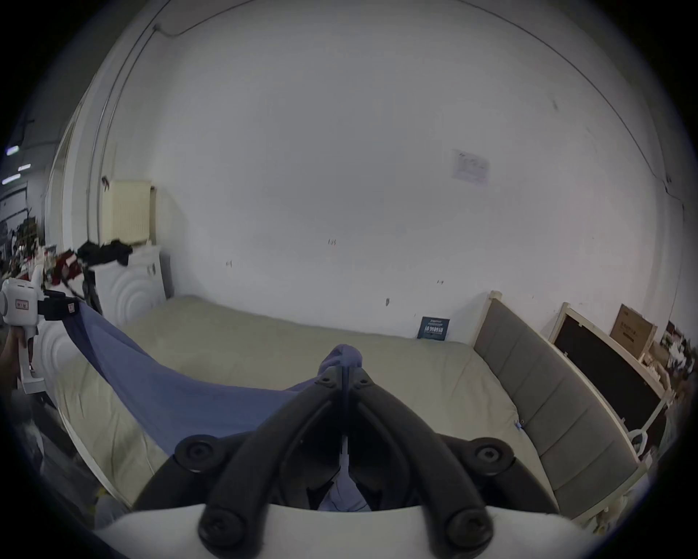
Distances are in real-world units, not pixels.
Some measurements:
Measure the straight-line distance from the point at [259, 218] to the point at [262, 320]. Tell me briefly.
Just about 569 millimeters.
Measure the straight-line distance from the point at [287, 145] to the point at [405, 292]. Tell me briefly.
Just about 1014 millimeters.
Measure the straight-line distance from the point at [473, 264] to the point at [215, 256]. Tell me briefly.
Just about 1540 millimeters.
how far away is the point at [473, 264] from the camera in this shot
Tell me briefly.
The camera is 1008 millimeters from the point at [473, 264].
